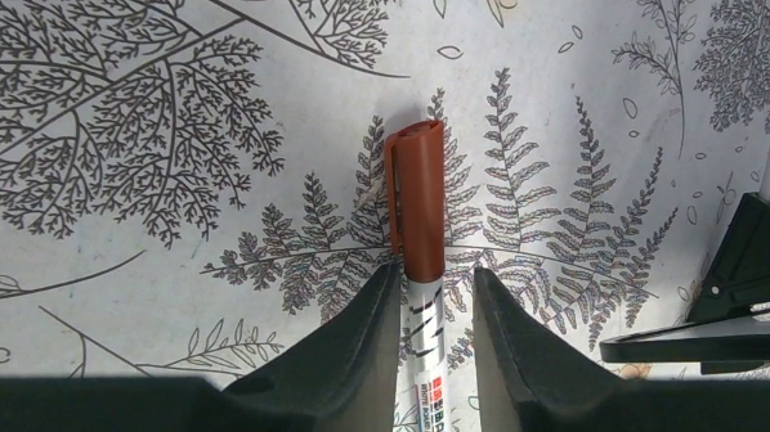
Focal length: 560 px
Q: With a tolerance of 5 cm, is the gripper pointed at the red marker cap at 415,144?
A: yes
Q: Approach-axis distance from fingertips to the red marker cap at 415,144, please. Answer in centimetres. Just the number.
A: 1.4
